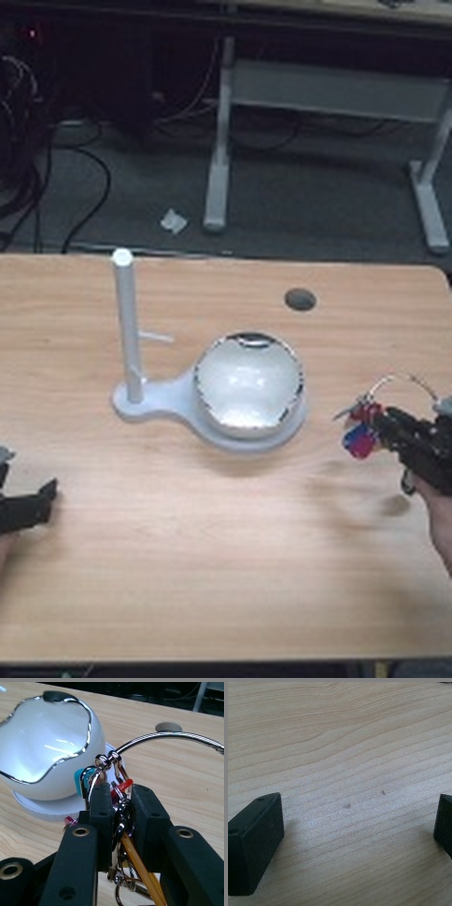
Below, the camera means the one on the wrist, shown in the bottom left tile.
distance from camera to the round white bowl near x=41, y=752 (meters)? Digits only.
0.285
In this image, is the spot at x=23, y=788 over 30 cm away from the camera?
No.
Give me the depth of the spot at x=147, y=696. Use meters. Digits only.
1.889
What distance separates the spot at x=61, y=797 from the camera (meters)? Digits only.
0.231
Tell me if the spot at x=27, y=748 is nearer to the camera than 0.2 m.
No.
